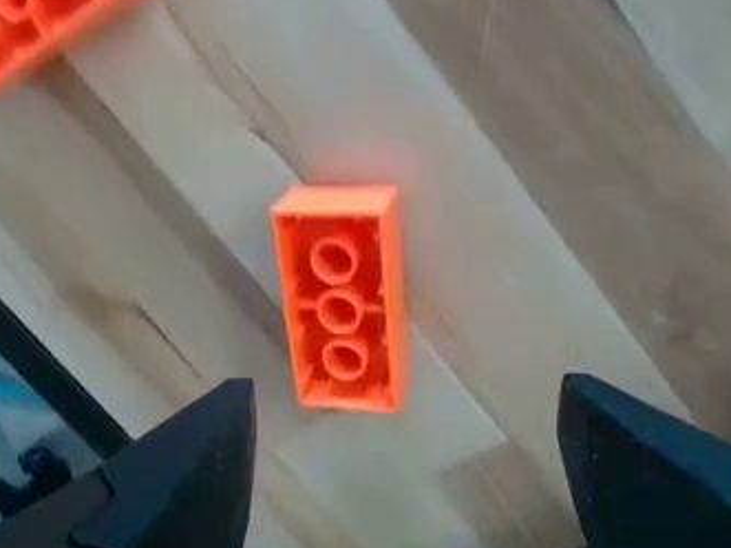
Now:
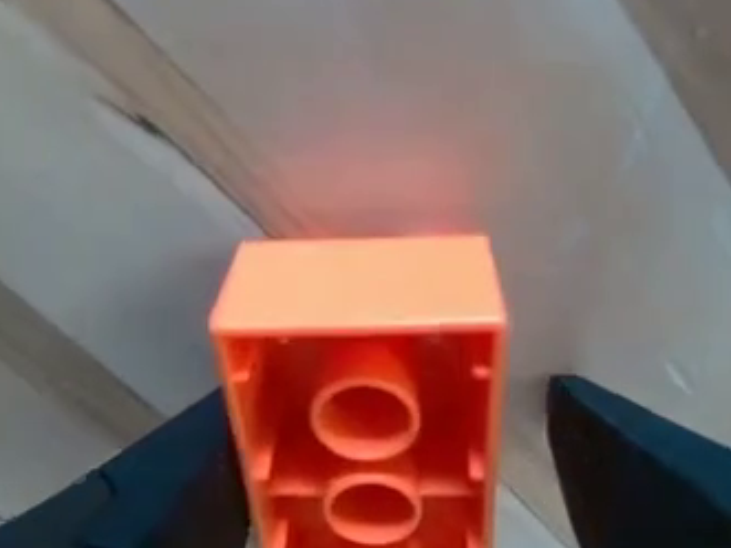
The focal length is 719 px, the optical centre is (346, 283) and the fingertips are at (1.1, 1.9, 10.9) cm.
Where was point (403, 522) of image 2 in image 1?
[352, 321]
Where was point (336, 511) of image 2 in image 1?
[322, 314]
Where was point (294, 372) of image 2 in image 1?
[303, 235]
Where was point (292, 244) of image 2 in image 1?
[312, 187]
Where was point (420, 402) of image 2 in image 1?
[355, 254]
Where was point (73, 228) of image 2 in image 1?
[224, 180]
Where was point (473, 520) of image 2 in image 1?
[387, 325]
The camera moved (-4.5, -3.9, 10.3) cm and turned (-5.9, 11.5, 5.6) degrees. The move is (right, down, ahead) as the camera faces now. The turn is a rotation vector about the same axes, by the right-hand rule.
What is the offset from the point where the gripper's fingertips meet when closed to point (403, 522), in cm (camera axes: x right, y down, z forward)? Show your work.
Match in image 1: (352, 321)
Lens distortion: small
With the camera's turn undone = (352, 321) rotated by (5.9, -11.5, -5.6) degrees = (206, 253)
Disparity in y = 253 − 522 = -269 px
Pixels from centre = 253 − 283 = -30 px
Depth = (focal length × move down − pixels from centre × move ahead) ÷ disparity = (719 × (-3.9) − (-30) × 10.3) ÷ (-269) = (-2804.1 − (-309)) ÷ (-269) = -2495.1 ÷ (-269) = 9.3 cm
Right of the camera = (x − centre x) × depth ÷ focal length = (403 − 346) × 9.3 ÷ 719 = 0.7 cm
Down from the camera = (y − centre y) × depth ÷ focal length = (522 − 283) × 9.3 ÷ 719 = 3.1 cm
Offset = (right, down, depth) − fingertips = (0.7, 3.1, 9.3) − (1.1, 1.9, 10.9) = (-0.4, 1.2, -1.6) cm
Would the fingertips close on that exact spot? yes
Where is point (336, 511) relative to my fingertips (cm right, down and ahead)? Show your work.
Match in image 1: (322, 314)
Lens distortion: small
With the camera's turn undone = (322, 314) rotated by (5.9, -11.5, -5.6) degrees = (174, 249)
Disparity in y = 249 − 511 = -262 px
Pixels from centre = 249 − 283 = -34 px
Depth = (focal length × move down − pixels from centre × move ahead) ÷ disparity = (719 × (-3.9) − (-34) × 10.3) ÷ (-262) = (-2804.1 − (-350.2)) ÷ (-262) = -2453.9 ÷ (-262) = 9.4 cm
Right of the camera = (x − centre x) × depth ÷ focal length = (336 − 346) × 9.4 ÷ 719 = -0.1 cm
Down from the camera = (y − centre y) × depth ÷ focal length = (511 − 283) × 9.4 ÷ 719 = 3.0 cm
Offset = (right, down, depth) − fingertips = (-0.1, 3.0, 9.4) − (1.1, 1.9, 10.9) = (-1.2, 1.1, -1.5) cm
Would the fingertips close on that exact spot? yes
